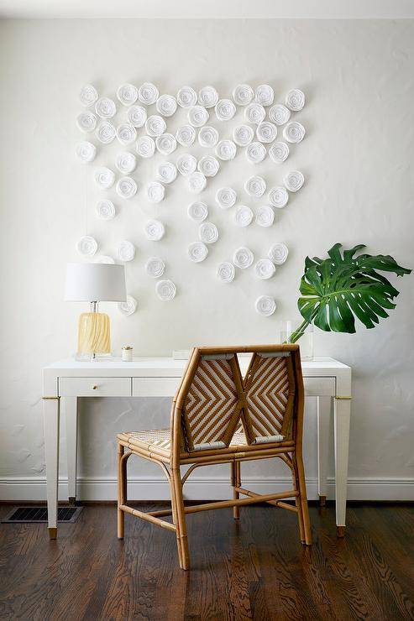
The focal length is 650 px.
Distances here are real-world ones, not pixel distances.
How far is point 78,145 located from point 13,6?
2.52 feet

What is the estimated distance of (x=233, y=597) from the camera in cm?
229

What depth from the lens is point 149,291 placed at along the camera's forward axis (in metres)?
3.49

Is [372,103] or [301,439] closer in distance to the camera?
[301,439]

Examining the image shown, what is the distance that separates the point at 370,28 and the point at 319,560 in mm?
2690

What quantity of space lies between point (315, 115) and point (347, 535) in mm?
2131

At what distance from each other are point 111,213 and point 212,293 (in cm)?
69

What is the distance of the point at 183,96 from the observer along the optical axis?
345 centimetres

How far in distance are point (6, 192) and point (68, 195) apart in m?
0.33

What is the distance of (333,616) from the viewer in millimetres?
2150

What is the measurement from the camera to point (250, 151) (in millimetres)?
3465

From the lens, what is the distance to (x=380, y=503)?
344cm

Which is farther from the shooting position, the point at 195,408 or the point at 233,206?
the point at 233,206

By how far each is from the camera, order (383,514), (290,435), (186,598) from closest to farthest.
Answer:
(186,598) < (290,435) < (383,514)

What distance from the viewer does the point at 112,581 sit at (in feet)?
7.93

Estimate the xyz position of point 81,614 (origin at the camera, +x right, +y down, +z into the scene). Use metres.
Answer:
(-0.41, 1.00, 2.15)

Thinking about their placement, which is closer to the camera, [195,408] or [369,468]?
[195,408]

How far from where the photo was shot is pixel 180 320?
3.49 meters

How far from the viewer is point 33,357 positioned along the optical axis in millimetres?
3498

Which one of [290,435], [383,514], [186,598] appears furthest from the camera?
[383,514]

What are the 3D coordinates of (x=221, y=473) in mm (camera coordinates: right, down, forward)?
(77, 879, 3502)

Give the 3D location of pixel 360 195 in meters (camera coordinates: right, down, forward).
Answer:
(0.82, -0.61, 3.48)

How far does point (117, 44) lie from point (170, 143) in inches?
24.0
